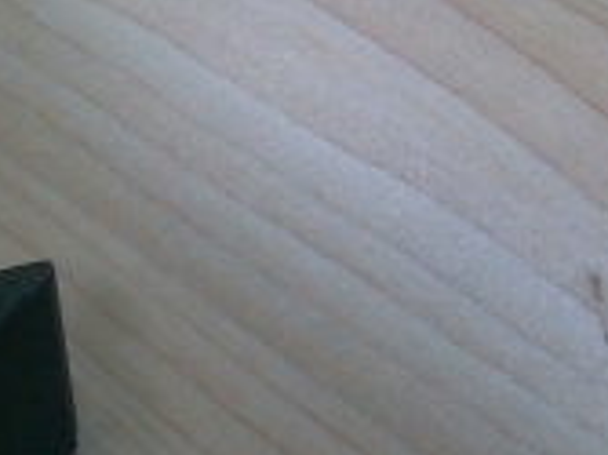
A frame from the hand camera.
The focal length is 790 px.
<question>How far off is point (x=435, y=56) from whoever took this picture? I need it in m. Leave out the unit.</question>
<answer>0.120</answer>
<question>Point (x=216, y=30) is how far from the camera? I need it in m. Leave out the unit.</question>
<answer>0.126</answer>
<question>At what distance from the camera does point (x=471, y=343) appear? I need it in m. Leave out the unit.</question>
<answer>0.100</answer>
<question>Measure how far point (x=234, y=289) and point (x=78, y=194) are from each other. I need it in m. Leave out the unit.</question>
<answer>0.027</answer>
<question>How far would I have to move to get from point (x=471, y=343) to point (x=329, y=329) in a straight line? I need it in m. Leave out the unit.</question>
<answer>0.018</answer>
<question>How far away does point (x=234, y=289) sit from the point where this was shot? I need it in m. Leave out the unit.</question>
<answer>0.106</answer>
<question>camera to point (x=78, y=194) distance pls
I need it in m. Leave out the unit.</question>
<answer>0.115</answer>
